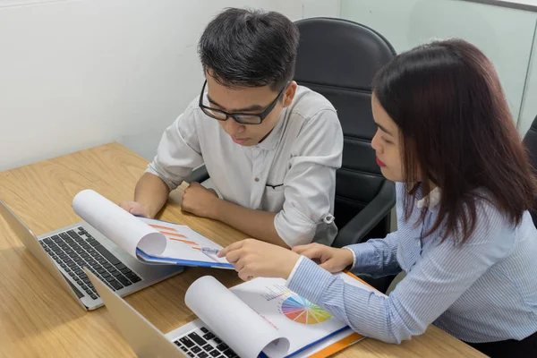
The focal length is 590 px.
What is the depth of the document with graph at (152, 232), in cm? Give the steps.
Edge pixels: (72, 206), (234, 268)
Physical size ≈ 33.8 cm
Size in pixels = √((234 - 72)² + (268 - 206)²) = 173 px
Depth = focal length × physical size / size in pixels = 590 × 33.8 / 173 = 115.3 cm
